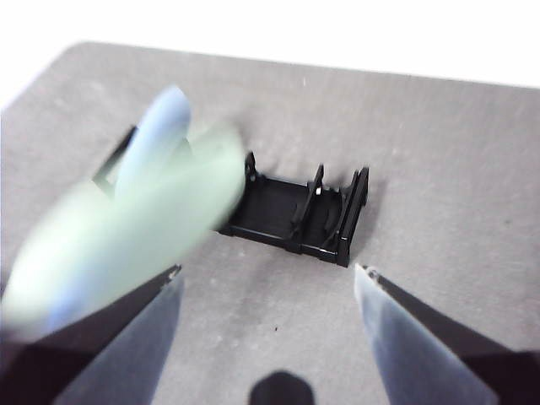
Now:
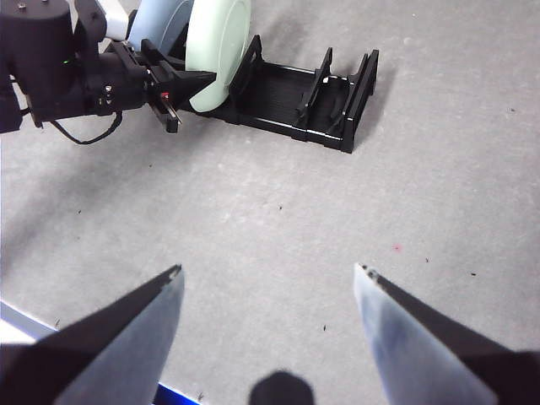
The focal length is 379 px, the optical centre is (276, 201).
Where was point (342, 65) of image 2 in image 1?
[334, 176]
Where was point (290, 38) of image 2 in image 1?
[283, 148]
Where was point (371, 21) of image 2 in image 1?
[360, 132]
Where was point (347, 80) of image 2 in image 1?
[339, 193]
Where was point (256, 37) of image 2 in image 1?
[250, 153]
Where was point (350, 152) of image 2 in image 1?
[346, 266]
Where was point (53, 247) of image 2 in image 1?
hidden
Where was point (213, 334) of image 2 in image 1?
out of view
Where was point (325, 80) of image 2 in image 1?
[318, 192]
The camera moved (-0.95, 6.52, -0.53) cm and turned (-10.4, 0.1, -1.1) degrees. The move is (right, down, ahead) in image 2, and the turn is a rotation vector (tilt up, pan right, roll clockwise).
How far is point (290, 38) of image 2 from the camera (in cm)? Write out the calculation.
In image 1: (283, 148)
Lens distortion: small
With the camera's turn undone = (283, 148) rotated by (10.4, -0.1, 1.1) degrees = (284, 75)
Disparity in y = 75 - 38 = 37 px
Pixels from centre = 75 - 201 = -126 px
Depth = (focal length * move down - pixels from centre * move ahead) / disparity = (379 * 6.52 - (-126) * (-0.53)) / 37 = (2471.08 - 66.78) / 37 = 2404.3 / 37 = 65.0 cm
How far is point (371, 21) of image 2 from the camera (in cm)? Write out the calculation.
In image 1: (360, 132)
Lens distortion: small
With the camera's turn undone = (360, 132) rotated by (10.4, -0.1, 1.1) degrees = (366, 59)
Disparity in y = 59 - 21 = 38 px
Pixels from centre = 59 - 201 = -142 px
Depth = (focal length * move down - pixels from centre * move ahead) / disparity = (379 * 6.52 - (-142) * (-0.53)) / 38 = (2471.08 - 75.26) / 38 = 2395.82 / 38 = 63.0 cm
